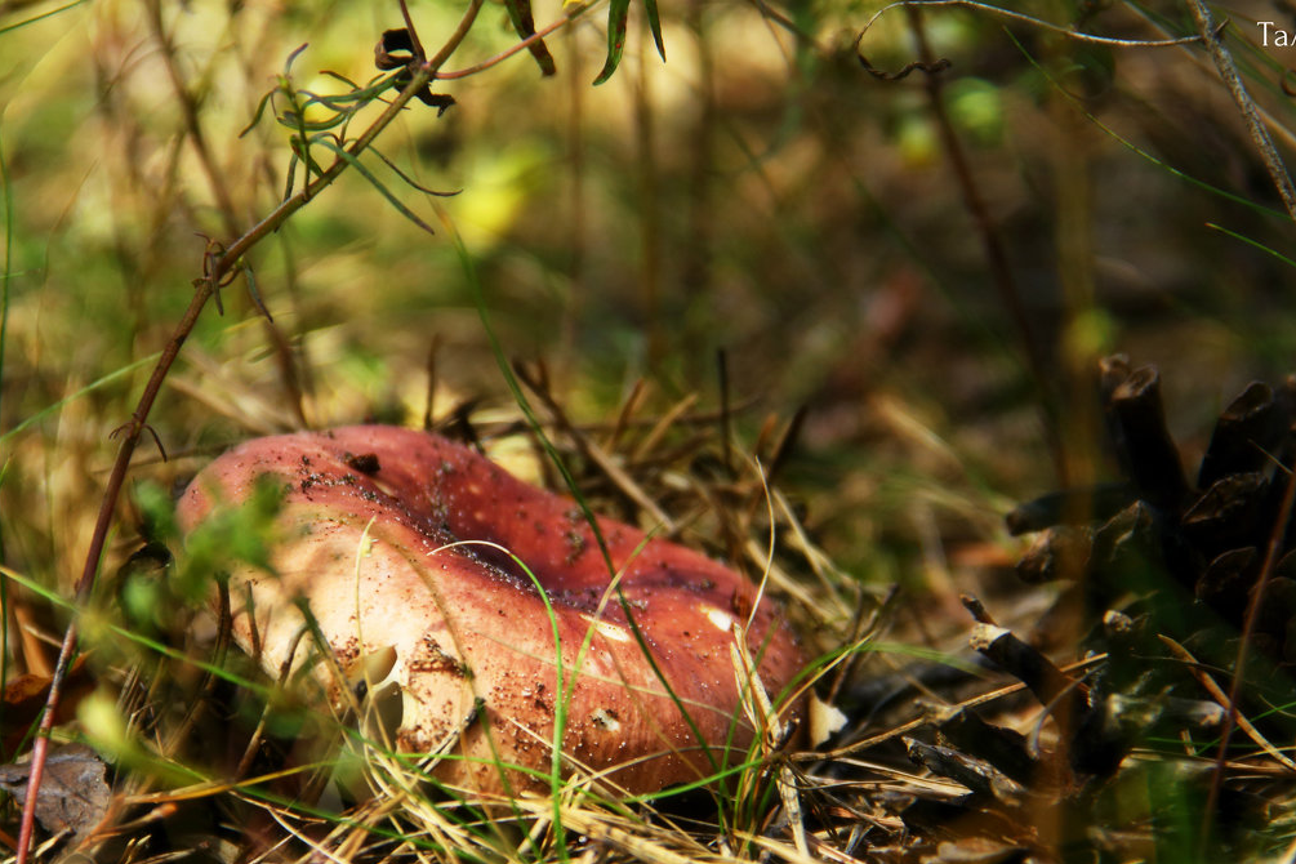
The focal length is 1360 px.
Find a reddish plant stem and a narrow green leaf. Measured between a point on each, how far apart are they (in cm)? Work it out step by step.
Reddish plant stem: at (996, 254), depth ≈ 25.0 cm
Narrow green leaf: at (374, 183), depth ≈ 14.8 cm
Offset across the image ≈ 9.7 cm
Depth offset = 25.0 − 14.8 = 10.2 cm
Distance = √(offset across the image² + depth offset²) = √(9.7² + 10.2²) = 14.1 cm
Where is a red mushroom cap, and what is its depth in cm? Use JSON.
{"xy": [489, 622], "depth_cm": 15.9}
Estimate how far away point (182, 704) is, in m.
0.169
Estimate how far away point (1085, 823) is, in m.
0.150
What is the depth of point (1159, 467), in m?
0.182
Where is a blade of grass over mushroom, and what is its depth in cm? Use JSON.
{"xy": [571, 482], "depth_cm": 15.1}
